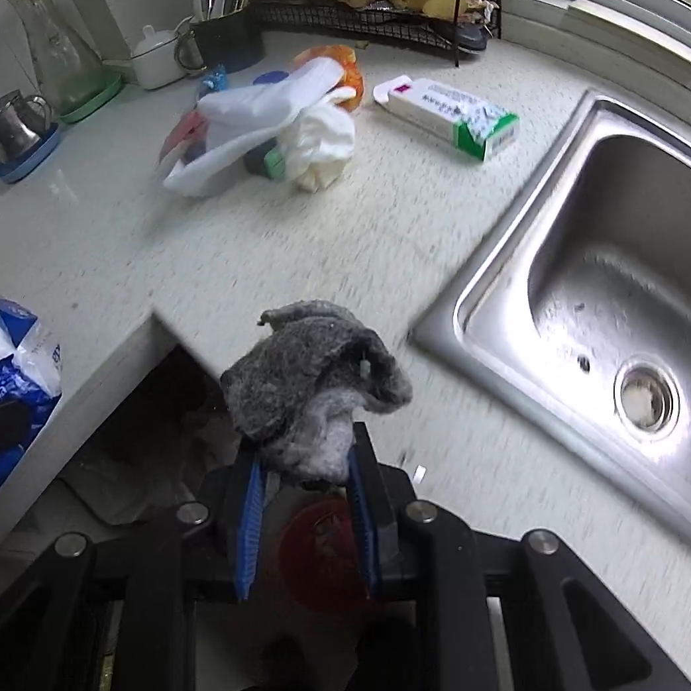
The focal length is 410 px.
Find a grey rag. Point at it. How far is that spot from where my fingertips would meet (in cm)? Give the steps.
Where the fingertips would meet: pixel (306, 443), depth ≈ 12.9 cm
Grey rag: pixel (312, 390), depth ≈ 10.5 cm
Ahead = object depth − fingertip depth = 10.5 − 12.9 = -2.4 cm
Right of the fingertips ≈ 0.1 cm
Down from the fingertips ≈ -2.1 cm
Straight-line distance = √(ahead² + right² + down²) = √((-2.4)² + 0.1² + (-2.1)²) = 3.2 cm
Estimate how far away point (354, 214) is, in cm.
28.9
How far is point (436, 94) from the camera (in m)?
0.303
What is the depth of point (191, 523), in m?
0.072
